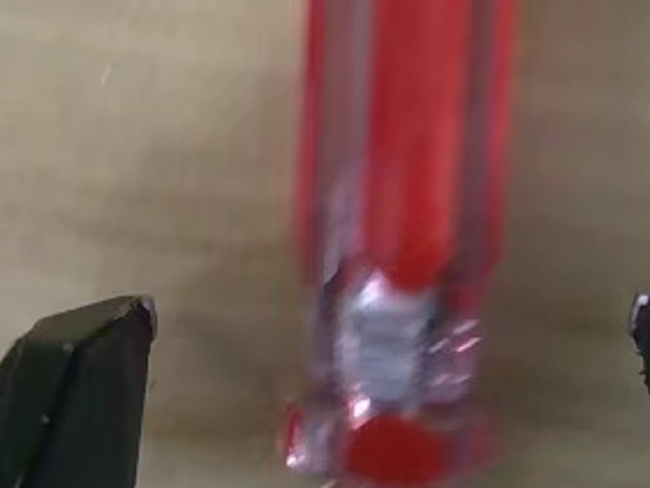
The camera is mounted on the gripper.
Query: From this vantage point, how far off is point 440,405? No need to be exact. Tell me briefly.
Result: Close to 4 inches.
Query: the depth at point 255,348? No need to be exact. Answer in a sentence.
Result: It's 4 inches away.
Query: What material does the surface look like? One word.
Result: Wood
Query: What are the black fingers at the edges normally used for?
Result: They are used for gripping and picking up objects.
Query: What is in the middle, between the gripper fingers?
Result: It is a blurry, shiny red and clear plastic object that looks like a screwdriver handle.
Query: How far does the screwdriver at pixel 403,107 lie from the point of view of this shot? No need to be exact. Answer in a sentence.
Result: It's roughly 4 inches from the lens.
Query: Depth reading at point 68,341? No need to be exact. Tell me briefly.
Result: Maybe 3 inches.
